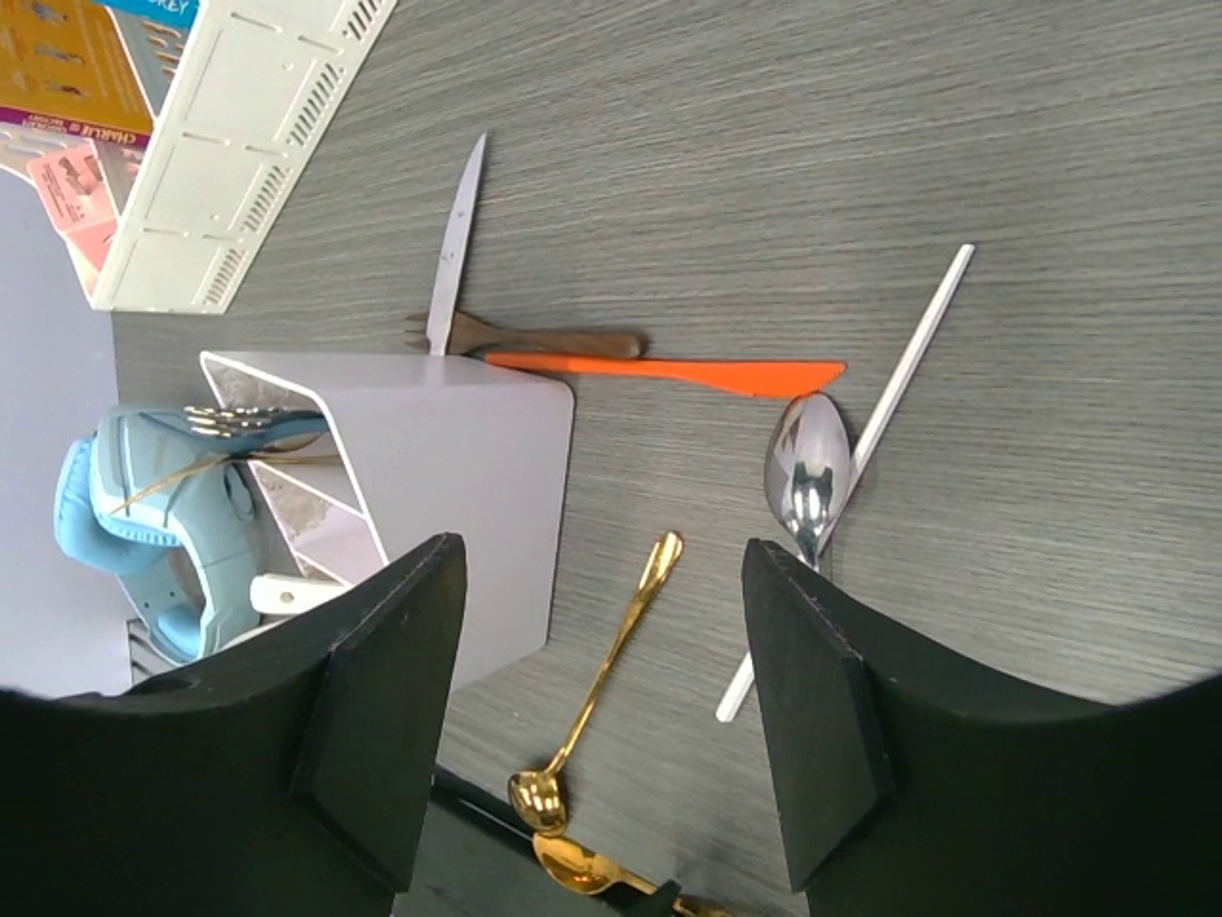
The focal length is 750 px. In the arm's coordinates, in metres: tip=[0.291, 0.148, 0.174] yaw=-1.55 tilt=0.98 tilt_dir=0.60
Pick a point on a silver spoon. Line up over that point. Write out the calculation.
Silver spoon: at (808, 467)
Spot straight below the gripper: (883, 474)
Error right in the image ≈ -0.024 m
Error up in the image ≈ 0.001 m
Image right, in the arm's axes = (cos(yaw), sin(yaw)) = (cos(-1.55), sin(-1.55)) = (0.021, -1.000)
Image up, in the arm's axes = (-sin(yaw), cos(yaw)) = (1.000, 0.021)
Move = error right × image right + error up × image up = -0.024 × (0.021, -1.000) + 0.001 × (1.000, 0.021) = (0.000, 0.024) m
New position = tip + move = (0.291, 0.148) + (0.000, 0.024) = (0.291, 0.172) m
Length of the move = √(0.000² + 0.024²) = 0.024 m
Already lined up (within 0.02 m)? 0.024 ≥ 0.02, so no
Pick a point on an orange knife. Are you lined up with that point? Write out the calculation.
Orange knife: at (745, 377)
Spot straight below the gripper: (883, 474)
Error right in the image ≈ -0.055 m
Error up in the image ≈ 0.035 m
Image right, in the arm's axes = (cos(yaw), sin(yaw)) = (cos(-1.55), sin(-1.55)) = (0.021, -1.000)
Image up, in the arm's axes = (-sin(yaw), cos(yaw)) = (1.000, 0.021)
Move = error right × image right + error up × image up = -0.055 × (0.021, -1.000) + 0.035 × (1.000, 0.021) = (0.034, 0.056) m
New position = tip + move = (0.291, 0.148) + (0.034, 0.056) = (0.325, 0.204) m
Length of the move = √(0.034² + 0.056²) = 0.066 m
Lined up (within 0.02 m)? 0.066 ≥ 0.02, so no
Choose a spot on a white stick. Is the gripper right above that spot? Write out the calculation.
White stick: at (944, 295)
Spot straight below the gripper: (883, 474)
Error right in the image ≈ 0.019 m
Error up in the image ≈ 0.063 m
Image right, in the arm's axes = (cos(yaw), sin(yaw)) = (cos(-1.55), sin(-1.55)) = (0.021, -1.000)
Image up, in the arm's axes = (-sin(yaw), cos(yaw)) = (1.000, 0.021)
Move = error right × image right + error up × image up = 0.019 × (0.021, -1.000) + 0.063 × (1.000, 0.021) = (0.063, -0.018) m
New position = tip + move = (0.291, 0.148) + (0.063, -0.018) = (0.354, 0.130) m
Length of the move = √(0.063² + (-0.018)²) = 0.066 m
Lined up (within 0.02 m)? 0.066 ≥ 0.02, so no
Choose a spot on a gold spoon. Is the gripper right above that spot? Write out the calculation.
Gold spoon: at (537, 793)
Spot straight below the gripper: (883, 474)
Error right in the image ≈ -0.173 m
Error up in the image ≈ -0.185 m
Image right, in the arm's axes = (cos(yaw), sin(yaw)) = (cos(-1.55), sin(-1.55)) = (0.021, -1.000)
Image up, in the arm's axes = (-sin(yaw), cos(yaw)) = (1.000, 0.021)
Move = error right × image right + error up × image up = -0.173 × (0.021, -1.000) + (-0.185) × (1.000, 0.021) = (-0.189, 0.169) m
New position = tip + move = (0.291, 0.148) + (-0.189, 0.169) = (0.102, 0.317) m
Length of the move = √((-0.189)² + 0.169²) = 0.254 m
Lined up (within 0.02 m)? 0.254 ≥ 0.02, so no
